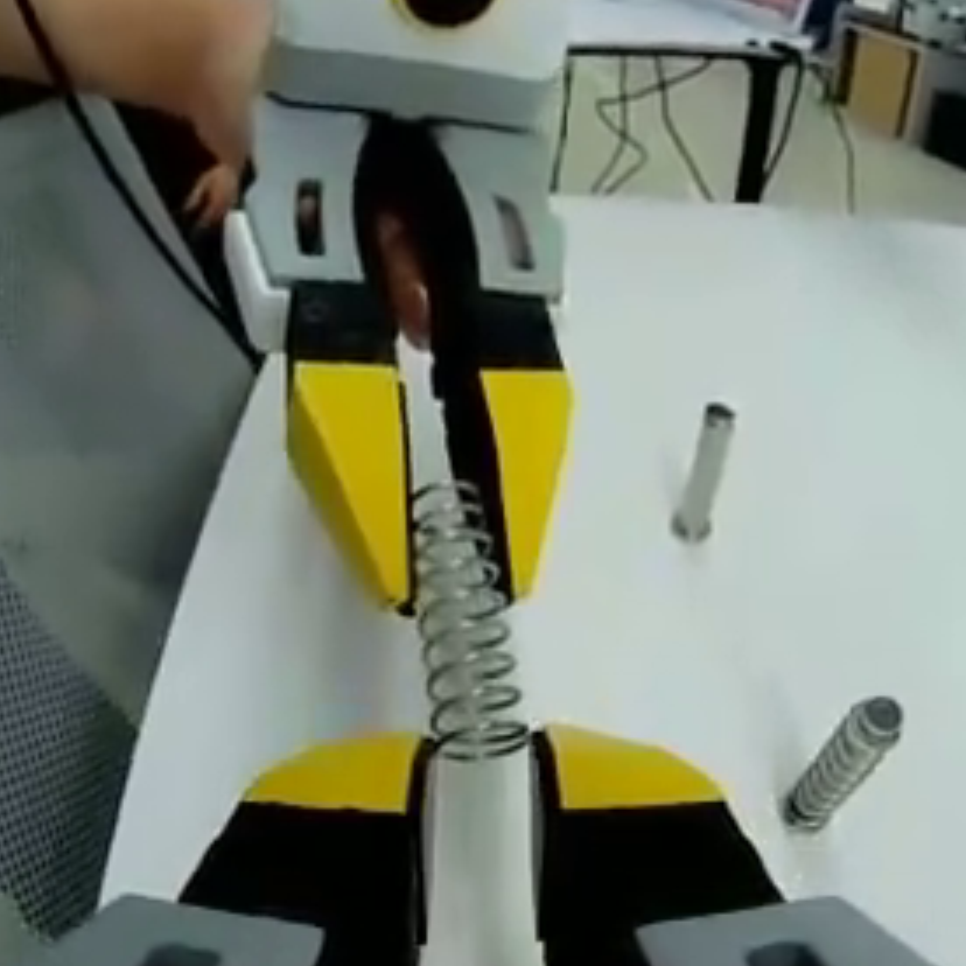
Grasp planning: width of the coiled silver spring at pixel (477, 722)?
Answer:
Roughly 0.017 m.
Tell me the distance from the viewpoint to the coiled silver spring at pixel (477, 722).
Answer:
Roughly 0.126 m.
